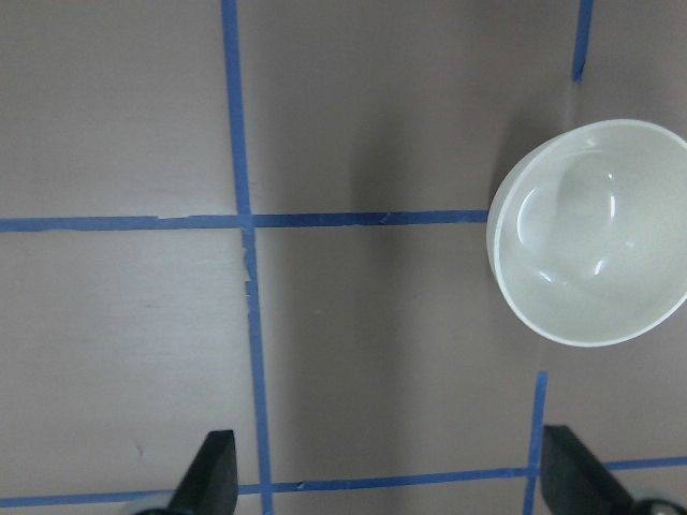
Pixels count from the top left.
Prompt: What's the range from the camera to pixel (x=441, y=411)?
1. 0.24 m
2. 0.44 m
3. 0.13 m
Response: 2

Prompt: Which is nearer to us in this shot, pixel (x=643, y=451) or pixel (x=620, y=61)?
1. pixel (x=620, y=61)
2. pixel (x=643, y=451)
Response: 1

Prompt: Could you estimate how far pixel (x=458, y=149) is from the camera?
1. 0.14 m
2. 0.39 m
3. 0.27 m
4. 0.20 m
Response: 2

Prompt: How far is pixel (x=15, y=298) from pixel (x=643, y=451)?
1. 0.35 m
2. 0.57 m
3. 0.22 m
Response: 2

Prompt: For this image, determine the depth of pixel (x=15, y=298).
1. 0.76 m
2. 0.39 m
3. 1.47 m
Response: 2

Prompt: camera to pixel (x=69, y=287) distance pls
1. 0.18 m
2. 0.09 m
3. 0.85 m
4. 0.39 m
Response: 4

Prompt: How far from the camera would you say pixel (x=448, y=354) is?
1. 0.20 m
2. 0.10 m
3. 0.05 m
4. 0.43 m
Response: 4

